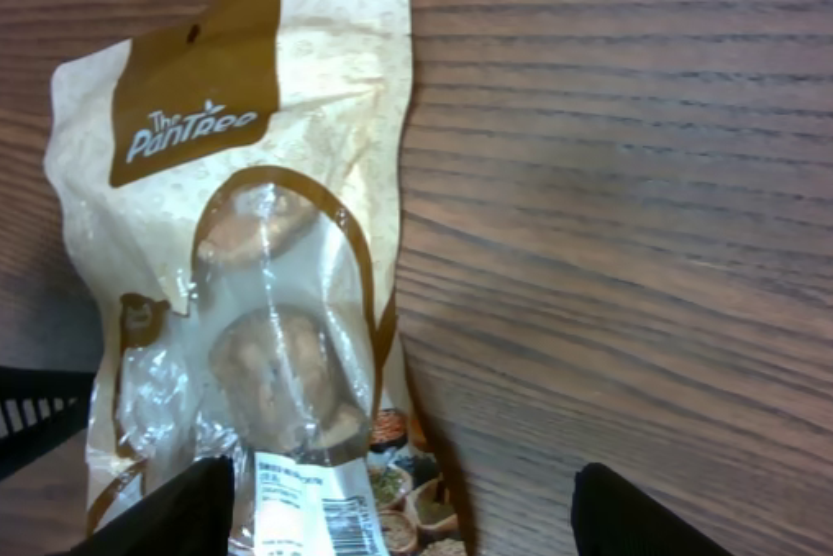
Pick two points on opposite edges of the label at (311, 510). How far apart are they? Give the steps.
True size ≈ 4.2 cm
Edge pixels: (256, 510), (374, 510)
Apparent size = 374 - 256 = 118 px
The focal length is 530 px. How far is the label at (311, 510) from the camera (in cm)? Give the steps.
Distance from the camera = focal length · true size / apparent size = 530 · 4.2 / 118 = 18.9 cm
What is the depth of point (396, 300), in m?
0.189
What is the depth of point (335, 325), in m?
0.181
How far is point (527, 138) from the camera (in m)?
0.169
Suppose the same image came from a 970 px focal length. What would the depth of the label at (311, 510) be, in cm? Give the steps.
Distance from the camera = focal length · true size / apparent size = 970 · 4.2 / 118 = 34.5 cm
